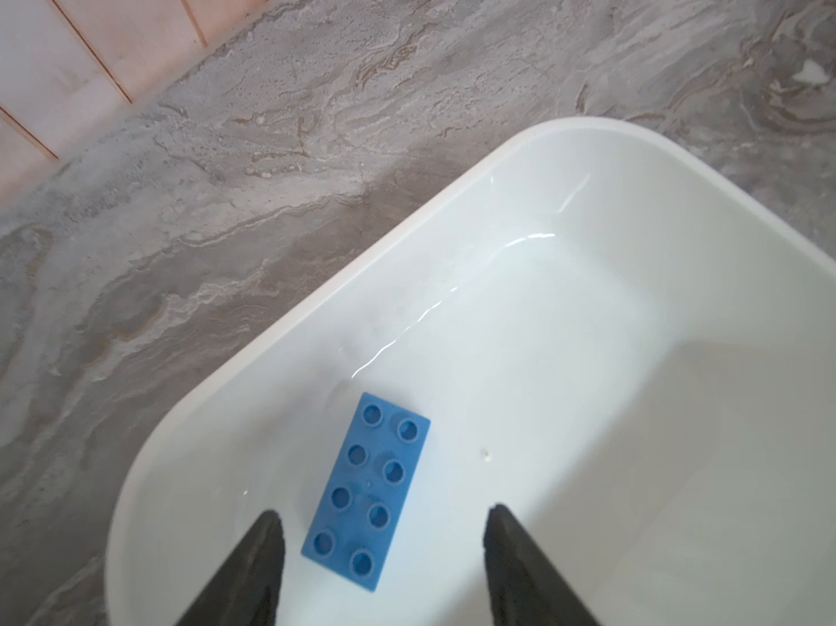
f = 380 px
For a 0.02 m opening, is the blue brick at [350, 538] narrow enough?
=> No.
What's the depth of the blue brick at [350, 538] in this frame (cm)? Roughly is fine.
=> Estimated at 15 cm.
